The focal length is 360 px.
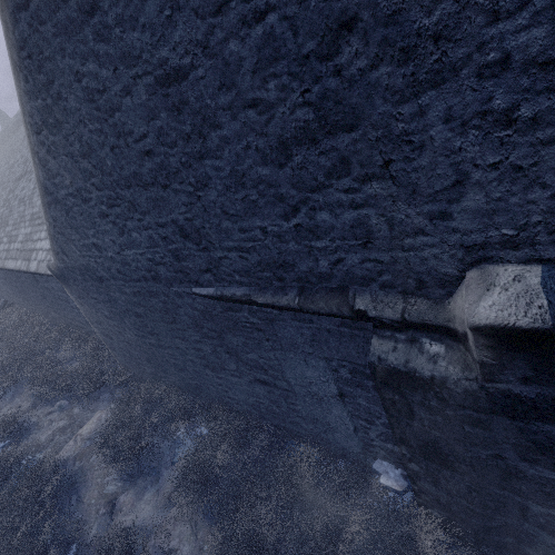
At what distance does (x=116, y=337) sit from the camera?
738cm

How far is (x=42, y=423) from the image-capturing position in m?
8.22

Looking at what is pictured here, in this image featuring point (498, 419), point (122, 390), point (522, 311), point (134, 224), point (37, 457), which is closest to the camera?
point (522, 311)

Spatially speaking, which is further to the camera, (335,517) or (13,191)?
(13,191)

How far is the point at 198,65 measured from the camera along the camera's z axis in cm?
254

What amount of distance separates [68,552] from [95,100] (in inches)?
248

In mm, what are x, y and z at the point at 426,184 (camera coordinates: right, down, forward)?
(878, -567, 2174)

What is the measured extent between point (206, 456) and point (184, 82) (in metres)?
5.26

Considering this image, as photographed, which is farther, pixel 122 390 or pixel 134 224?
pixel 122 390

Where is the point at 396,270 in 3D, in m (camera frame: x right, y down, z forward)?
(0.86, -0.06, 2.72)

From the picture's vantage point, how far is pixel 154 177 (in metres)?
3.59

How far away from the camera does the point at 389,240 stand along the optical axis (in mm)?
2585

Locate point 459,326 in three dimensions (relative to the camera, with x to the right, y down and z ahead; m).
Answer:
(1.18, 0.31, 2.48)

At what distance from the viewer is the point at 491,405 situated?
259 centimetres

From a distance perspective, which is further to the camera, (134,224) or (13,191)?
(13,191)

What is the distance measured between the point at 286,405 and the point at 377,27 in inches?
176

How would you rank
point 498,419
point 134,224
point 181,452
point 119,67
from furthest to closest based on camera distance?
1. point 181,452
2. point 134,224
3. point 119,67
4. point 498,419

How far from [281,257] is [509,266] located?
68.8 inches

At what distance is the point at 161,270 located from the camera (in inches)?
185

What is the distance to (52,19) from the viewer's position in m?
2.99

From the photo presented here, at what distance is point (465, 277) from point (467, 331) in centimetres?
35

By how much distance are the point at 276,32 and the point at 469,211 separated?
62.6 inches

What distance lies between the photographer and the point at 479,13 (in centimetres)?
156
